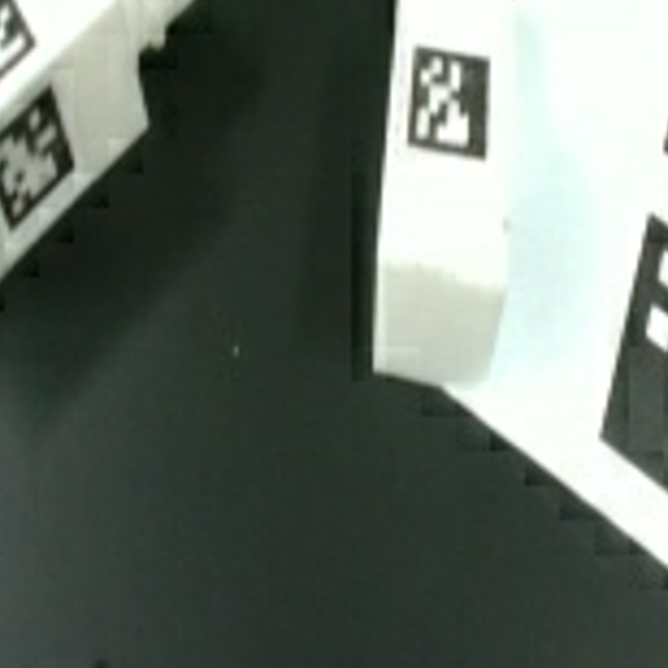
Query: Depth comparison between pixel (275, 639) and pixel (110, 106): which is farther? Reply in plain English.
Result: Pixel (110, 106) is farther.
Query: What's the range from the camera to pixel (652, 80)? In meters, please. Reply in plain English.
Result: It's roughly 0.21 metres from the lens.
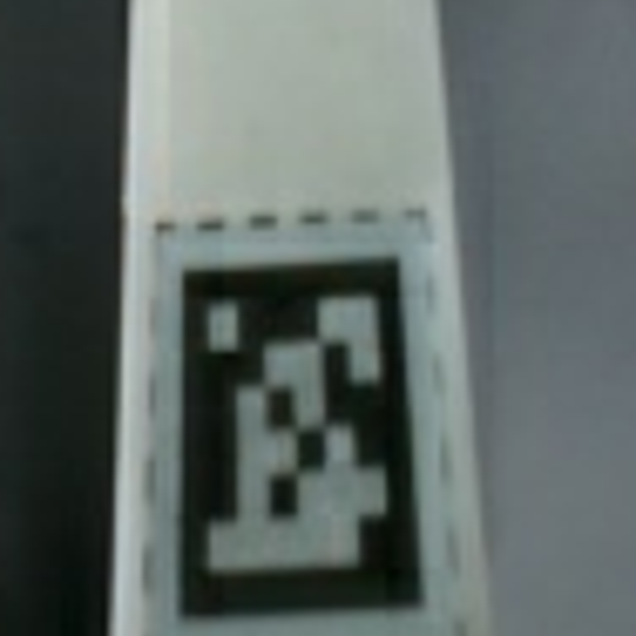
Query: Depth comparison between pixel (544, 470) and pixel (98, 280): which is farther? Reply in plain English.
Result: Pixel (544, 470) is farther.
Query: What's the range from the camera to pixel (91, 483)? In meters, please. Reply in plain English.
Result: It's roughly 0.34 metres from the lens.
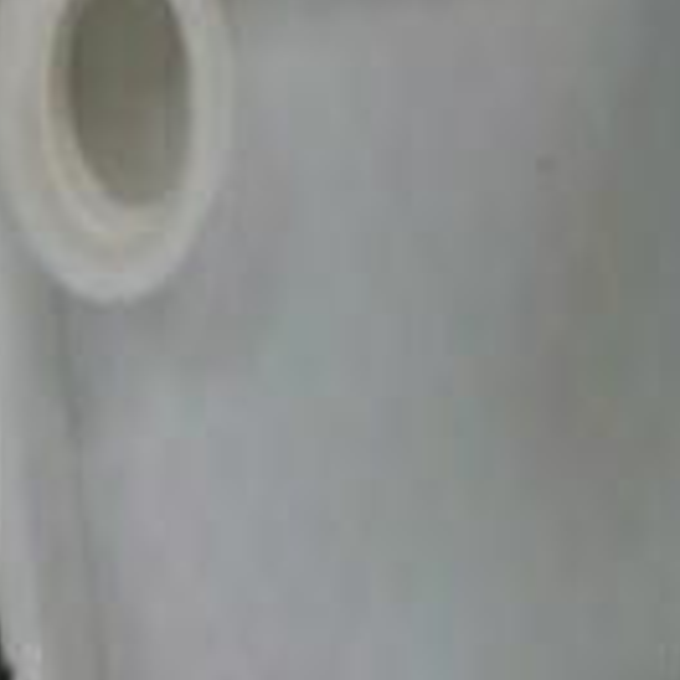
Query: What's the range from the camera to pixel (445, 368)? In meters, please. Reply in plain English.
Result: It's roughly 0.15 metres from the lens.
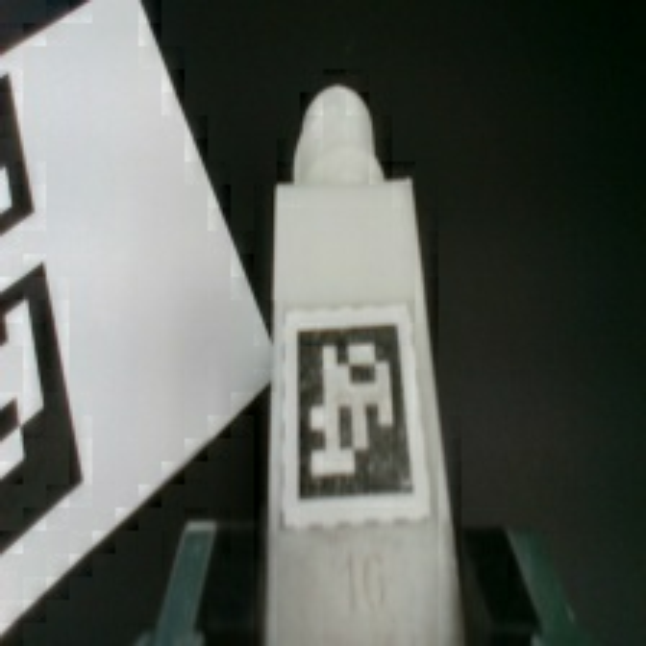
Query: What's the range from the camera to pixel (292, 87)? In meters, please. Reply in plain English.
Result: It's roughly 0.16 metres from the lens.
